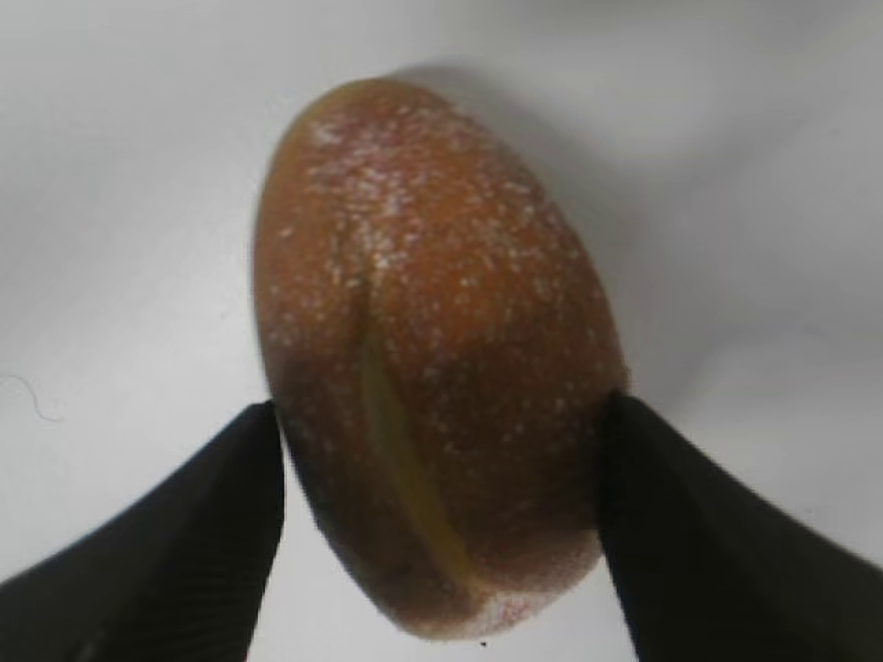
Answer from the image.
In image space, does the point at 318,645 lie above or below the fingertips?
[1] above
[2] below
2
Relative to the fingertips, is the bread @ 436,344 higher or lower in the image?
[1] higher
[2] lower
1
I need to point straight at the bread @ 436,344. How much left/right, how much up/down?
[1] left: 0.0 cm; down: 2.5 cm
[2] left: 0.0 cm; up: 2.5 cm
2
